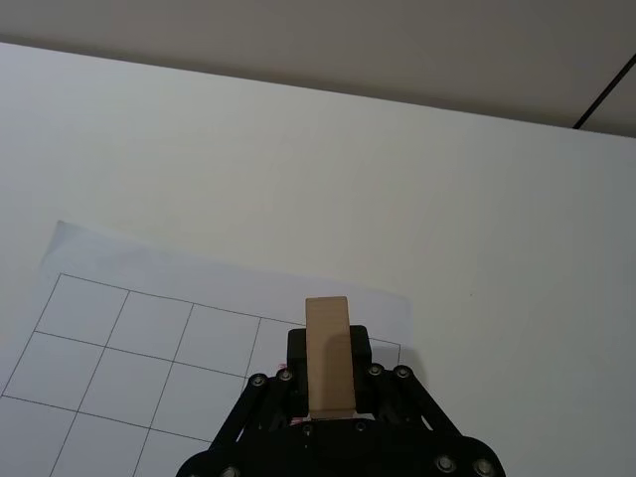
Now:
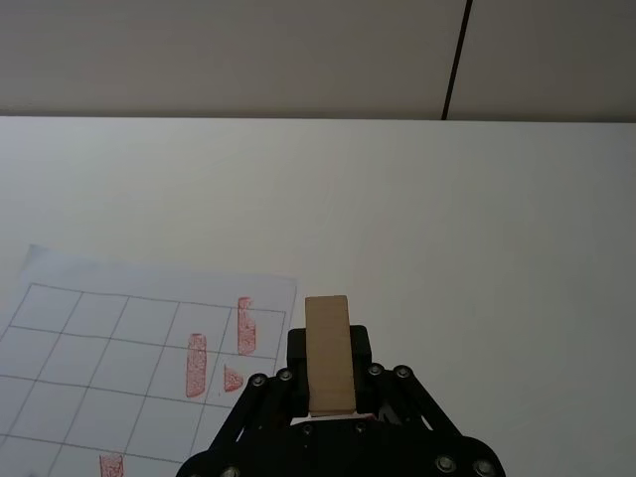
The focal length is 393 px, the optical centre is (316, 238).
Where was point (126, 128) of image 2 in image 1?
[157, 85]
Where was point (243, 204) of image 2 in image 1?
[322, 221]
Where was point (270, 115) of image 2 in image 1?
[351, 91]
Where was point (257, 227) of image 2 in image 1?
[342, 257]
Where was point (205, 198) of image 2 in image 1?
[269, 205]
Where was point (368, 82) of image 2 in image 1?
[500, 69]
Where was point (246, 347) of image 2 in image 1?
hidden
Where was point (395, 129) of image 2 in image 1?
[518, 136]
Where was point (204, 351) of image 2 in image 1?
hidden
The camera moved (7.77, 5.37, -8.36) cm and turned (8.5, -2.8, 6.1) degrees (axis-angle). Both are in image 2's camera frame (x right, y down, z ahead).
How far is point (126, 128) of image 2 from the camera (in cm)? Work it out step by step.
In image 1: (157, 85)
Lens distortion: small
Without the rotation = (157, 85) rotated by (-8.5, 2.8, -6.1) degrees = (174, 166)
Shift in x = 174 - 126 = 48 px
Pixels from centre = 174 - 316 = -142 px
Depth = (focal length * move right - pixels from centre * move ahead) / shift = (393 * 7.77 - (-142) * (-8.36)) / 48 = (3053.61 - 1187.12) / 48 = 1866.49 / 48 = 38.9 cm
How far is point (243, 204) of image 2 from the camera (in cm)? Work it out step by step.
In image 1: (322, 221)
Lens distortion: small
Without the rotation = (322, 221) rotated by (-8.5, 2.8, -6.1) degrees = (343, 278)
Shift in x = 343 - 243 = 100 px
Pixels from centre = 343 - 316 = 27 px
Depth = (focal length * move right - pixels from centre * move ahead) / shift = (393 * 7.77 - 27 * (-8.36)) / 100 = (3053.61 - (-225.72)) / 100 = 3279.33 / 100 = 32.8 cm
